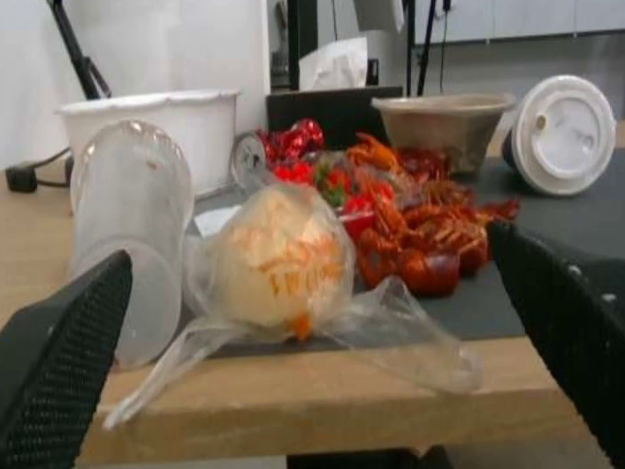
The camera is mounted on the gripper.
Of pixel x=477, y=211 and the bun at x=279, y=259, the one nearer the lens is the bun at x=279, y=259.
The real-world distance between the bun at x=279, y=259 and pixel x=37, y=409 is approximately 15 centimetres.
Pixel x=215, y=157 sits 50 centimetres from the camera.
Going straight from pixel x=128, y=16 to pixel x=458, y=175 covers 62 centimetres.
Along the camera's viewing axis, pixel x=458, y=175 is 55 centimetres out.
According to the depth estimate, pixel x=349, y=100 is 73 centimetres from the camera.
